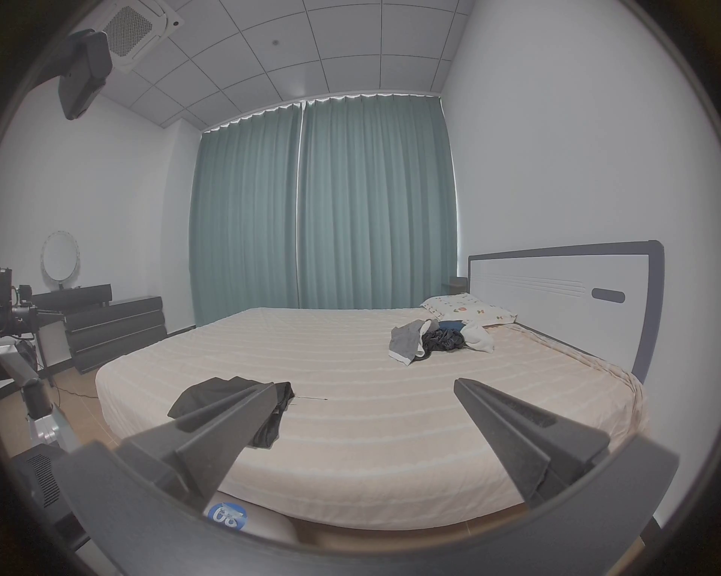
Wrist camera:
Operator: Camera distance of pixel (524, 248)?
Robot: 91.1 centimeters
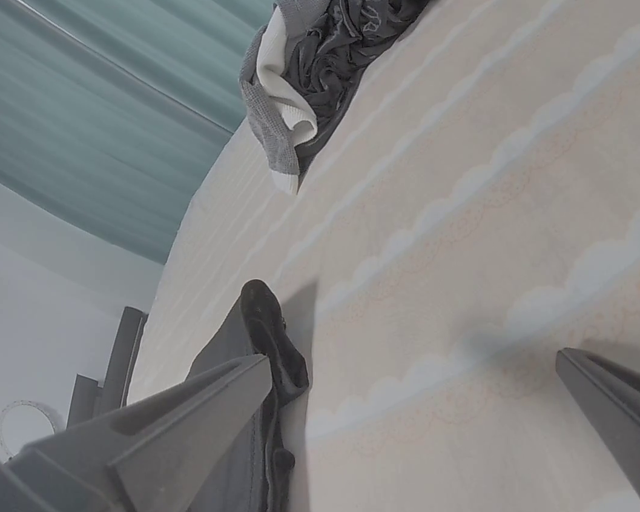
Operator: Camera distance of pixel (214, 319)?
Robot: 46.0 centimeters
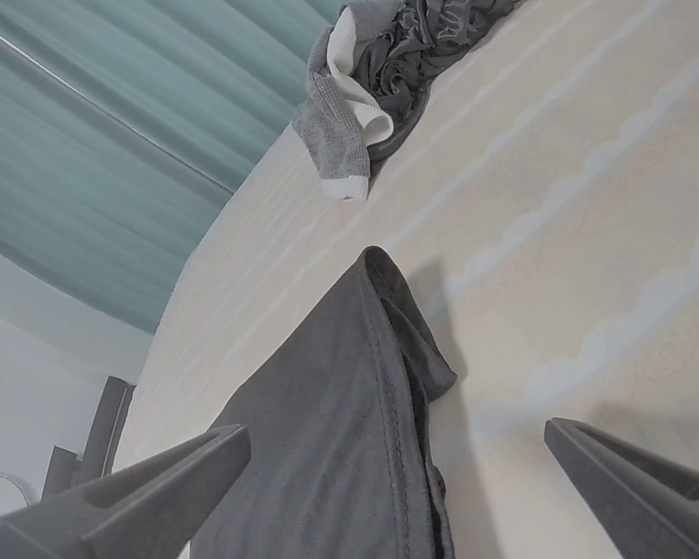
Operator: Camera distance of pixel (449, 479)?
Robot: 12.7 centimeters
